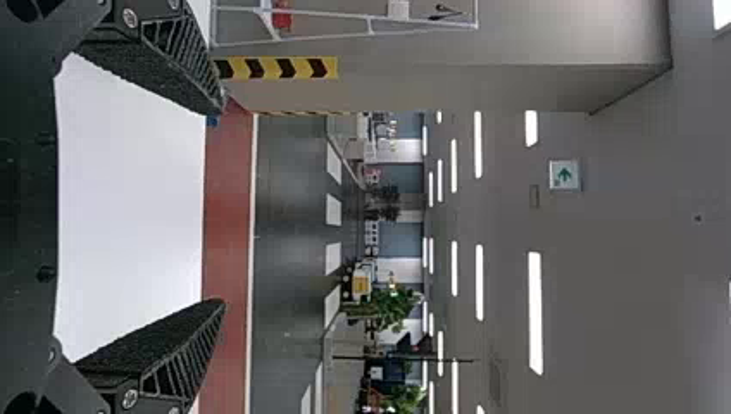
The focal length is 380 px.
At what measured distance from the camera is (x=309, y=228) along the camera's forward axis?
5.464m

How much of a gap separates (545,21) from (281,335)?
12.278 feet

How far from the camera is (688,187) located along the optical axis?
6.451 ft

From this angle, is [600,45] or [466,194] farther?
[466,194]

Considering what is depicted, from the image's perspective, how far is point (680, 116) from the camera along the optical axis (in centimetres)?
202.7

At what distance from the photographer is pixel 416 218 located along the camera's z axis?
12438mm

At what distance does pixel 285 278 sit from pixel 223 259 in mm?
1617

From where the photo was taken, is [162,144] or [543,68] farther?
[543,68]

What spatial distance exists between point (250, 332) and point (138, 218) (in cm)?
307.5

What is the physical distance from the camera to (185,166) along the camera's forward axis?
1.851 ft

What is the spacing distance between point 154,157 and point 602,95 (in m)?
2.847

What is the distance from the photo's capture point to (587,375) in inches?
117.49

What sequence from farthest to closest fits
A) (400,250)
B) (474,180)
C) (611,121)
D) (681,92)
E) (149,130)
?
(400,250) > (474,180) > (611,121) > (681,92) > (149,130)

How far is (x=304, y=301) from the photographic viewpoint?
5.121 m

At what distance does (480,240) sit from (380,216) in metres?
6.225

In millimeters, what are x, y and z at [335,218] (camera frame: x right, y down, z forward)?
(-760, 272, 7970)

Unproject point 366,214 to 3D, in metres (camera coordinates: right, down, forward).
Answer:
(-0.161, 0.314, 12.602)

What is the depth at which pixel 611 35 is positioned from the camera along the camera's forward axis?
6.929 ft

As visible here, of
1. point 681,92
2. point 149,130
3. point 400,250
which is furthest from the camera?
point 400,250

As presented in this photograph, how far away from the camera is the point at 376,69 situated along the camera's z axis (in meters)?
2.211

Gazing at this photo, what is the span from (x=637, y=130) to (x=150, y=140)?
278.4cm

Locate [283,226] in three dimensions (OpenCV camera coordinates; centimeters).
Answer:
(-98.2, 24.0, 420.5)

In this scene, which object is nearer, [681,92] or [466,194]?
[681,92]
